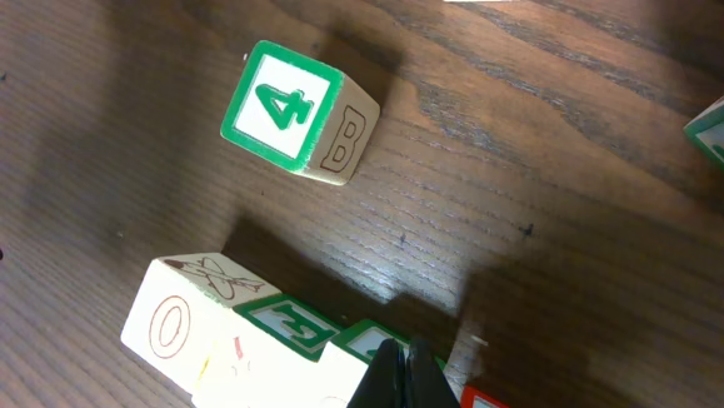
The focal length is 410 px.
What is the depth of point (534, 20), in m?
0.119
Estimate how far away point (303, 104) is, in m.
0.106
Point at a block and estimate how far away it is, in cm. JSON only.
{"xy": [301, 117], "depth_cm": 10.6}
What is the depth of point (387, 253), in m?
0.130
